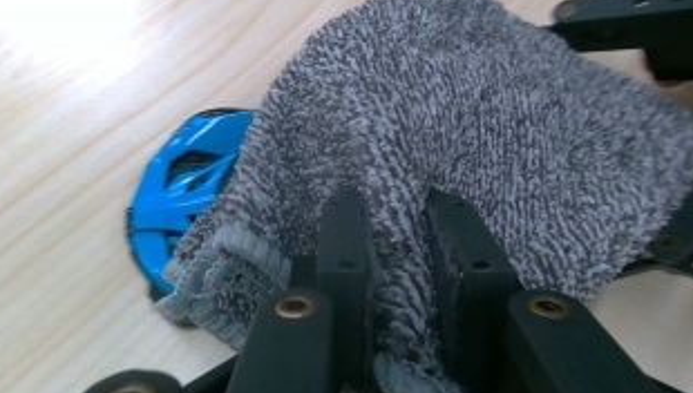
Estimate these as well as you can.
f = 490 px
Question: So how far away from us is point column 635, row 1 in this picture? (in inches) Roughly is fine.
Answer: The depth is 6 inches.

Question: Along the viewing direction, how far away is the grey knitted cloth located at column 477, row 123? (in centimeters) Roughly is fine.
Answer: Maybe 12 centimeters.

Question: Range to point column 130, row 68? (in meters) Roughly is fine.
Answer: I'd say 0.20 meters.

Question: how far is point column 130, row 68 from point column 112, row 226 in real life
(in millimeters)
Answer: Somewhere around 73 millimeters.

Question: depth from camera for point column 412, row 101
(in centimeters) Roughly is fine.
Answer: Close to 11 centimeters.

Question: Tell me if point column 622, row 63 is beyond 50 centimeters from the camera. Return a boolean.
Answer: False

